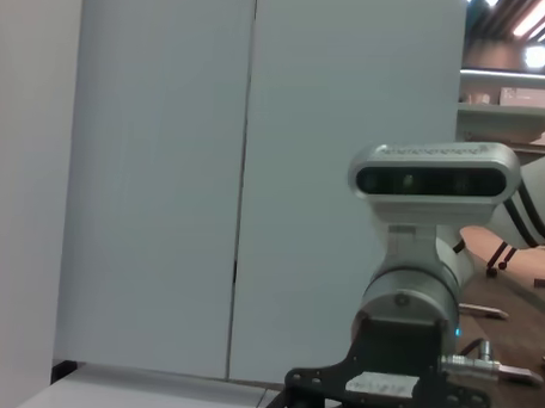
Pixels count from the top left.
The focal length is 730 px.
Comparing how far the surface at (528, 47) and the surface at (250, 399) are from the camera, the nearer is the surface at (250, 399).
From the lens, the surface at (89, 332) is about 5ft away.
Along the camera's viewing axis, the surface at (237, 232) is 4ft out.
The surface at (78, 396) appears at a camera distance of 4ft.
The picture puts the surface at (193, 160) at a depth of 4ft.
